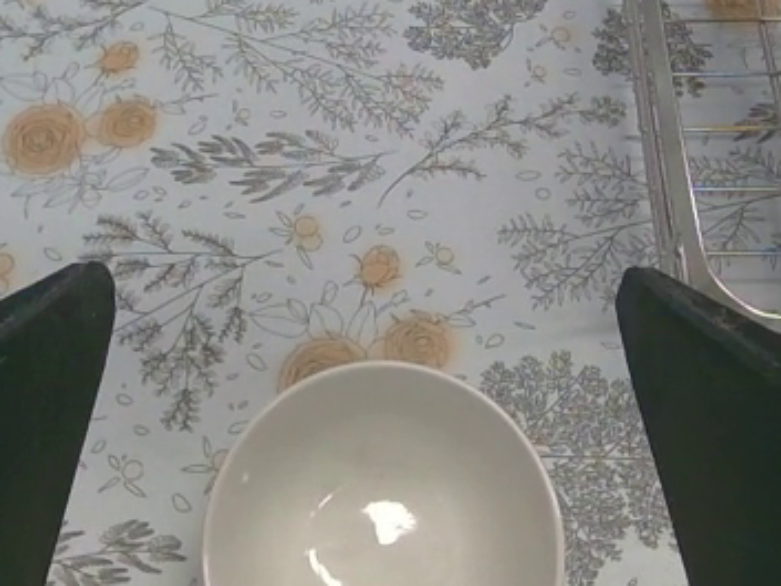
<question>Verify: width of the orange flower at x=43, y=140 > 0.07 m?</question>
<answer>nope</answer>
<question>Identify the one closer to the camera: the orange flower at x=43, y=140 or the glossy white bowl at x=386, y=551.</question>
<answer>the glossy white bowl</answer>
